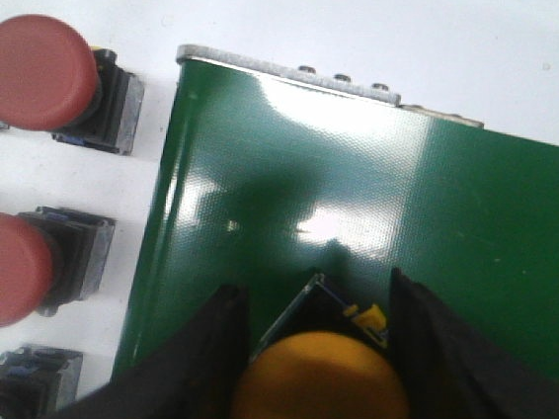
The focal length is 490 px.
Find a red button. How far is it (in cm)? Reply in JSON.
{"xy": [49, 74], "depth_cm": 16.0}
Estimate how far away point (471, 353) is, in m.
0.080
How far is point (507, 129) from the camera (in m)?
0.251
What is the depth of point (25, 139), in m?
0.230
